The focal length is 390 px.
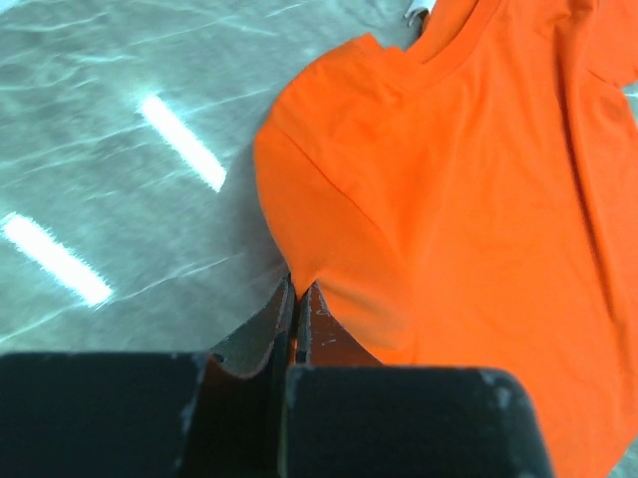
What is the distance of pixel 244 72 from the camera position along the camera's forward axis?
0.283 m

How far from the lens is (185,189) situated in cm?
27.5

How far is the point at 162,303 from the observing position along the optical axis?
27.7cm

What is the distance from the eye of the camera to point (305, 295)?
12.4 cm

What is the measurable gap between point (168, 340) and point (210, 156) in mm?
135

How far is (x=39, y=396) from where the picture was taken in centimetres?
3.2

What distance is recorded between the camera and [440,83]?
0.333 metres

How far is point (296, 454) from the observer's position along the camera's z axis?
0.030m

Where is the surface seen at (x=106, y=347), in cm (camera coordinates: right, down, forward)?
(-14.5, 7.2, 26.6)

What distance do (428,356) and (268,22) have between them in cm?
29.0

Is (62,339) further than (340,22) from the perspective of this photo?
No

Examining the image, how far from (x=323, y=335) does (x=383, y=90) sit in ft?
0.874

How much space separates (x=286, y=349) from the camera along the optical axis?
83mm

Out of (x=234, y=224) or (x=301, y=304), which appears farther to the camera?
(x=234, y=224)

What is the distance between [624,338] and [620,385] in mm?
52

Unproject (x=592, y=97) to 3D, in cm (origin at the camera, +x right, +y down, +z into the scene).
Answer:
(28.8, -15.2, 40.4)

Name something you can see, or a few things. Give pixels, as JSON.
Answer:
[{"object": "little white tag", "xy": [419, 12]}]

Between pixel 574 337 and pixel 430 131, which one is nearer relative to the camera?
pixel 430 131
